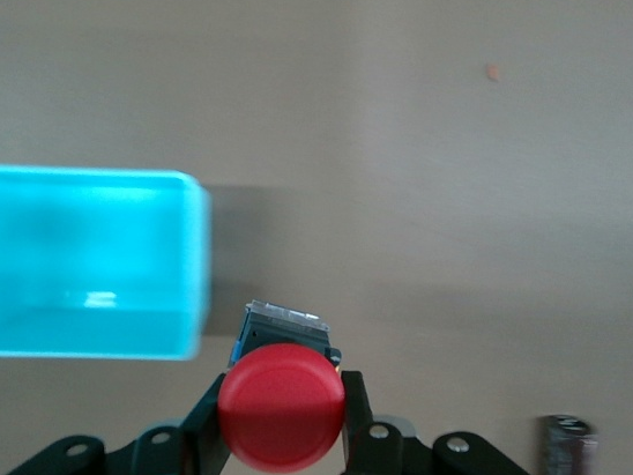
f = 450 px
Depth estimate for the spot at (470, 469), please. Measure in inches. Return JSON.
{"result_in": 3.9}
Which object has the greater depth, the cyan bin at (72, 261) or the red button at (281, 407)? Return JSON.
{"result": "cyan bin"}
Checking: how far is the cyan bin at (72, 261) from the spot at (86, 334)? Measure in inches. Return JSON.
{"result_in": 2.5}
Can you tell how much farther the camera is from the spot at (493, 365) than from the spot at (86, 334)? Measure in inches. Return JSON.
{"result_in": 2.3}
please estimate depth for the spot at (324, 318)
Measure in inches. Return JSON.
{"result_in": 13.1}
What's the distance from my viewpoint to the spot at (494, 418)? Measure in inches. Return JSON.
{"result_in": 13.7}
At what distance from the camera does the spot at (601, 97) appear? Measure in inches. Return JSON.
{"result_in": 12.8}
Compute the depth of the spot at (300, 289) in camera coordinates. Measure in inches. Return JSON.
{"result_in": 13.0}
